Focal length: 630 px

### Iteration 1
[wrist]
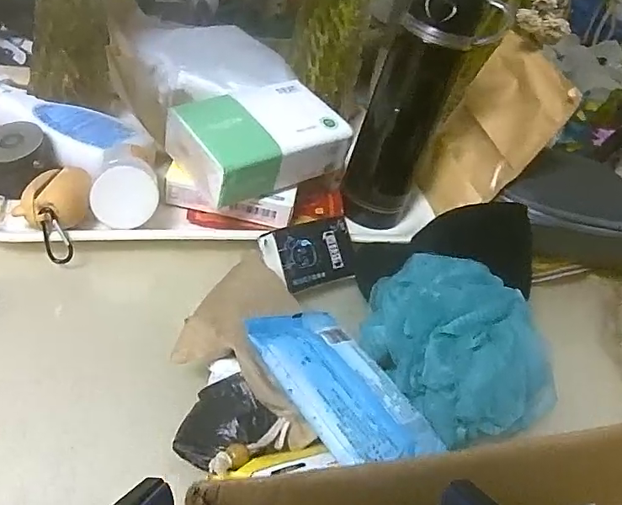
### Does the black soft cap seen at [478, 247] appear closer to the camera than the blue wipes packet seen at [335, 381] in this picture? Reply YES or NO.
NO


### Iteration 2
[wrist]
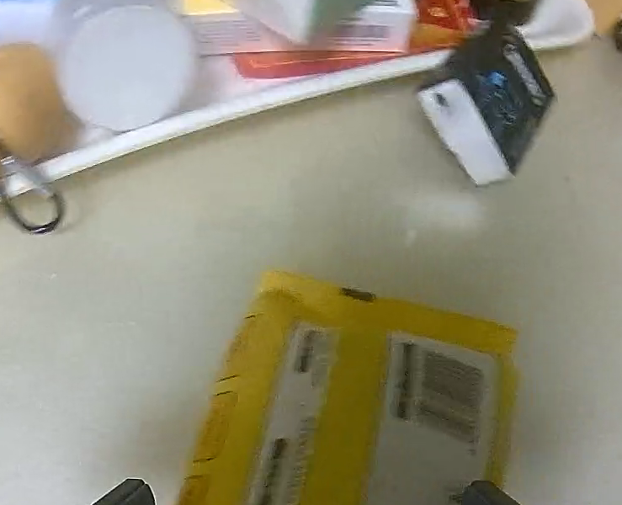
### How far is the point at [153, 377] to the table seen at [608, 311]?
0.183 metres

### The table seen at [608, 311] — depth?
0.241 metres

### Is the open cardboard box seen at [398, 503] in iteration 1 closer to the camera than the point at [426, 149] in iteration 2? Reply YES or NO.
YES

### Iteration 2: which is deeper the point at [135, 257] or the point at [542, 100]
the point at [542, 100]

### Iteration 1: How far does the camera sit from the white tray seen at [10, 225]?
0.470 metres

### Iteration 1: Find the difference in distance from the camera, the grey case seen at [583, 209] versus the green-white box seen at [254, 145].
0.079 metres

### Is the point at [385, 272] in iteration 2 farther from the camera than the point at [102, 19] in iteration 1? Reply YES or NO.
NO

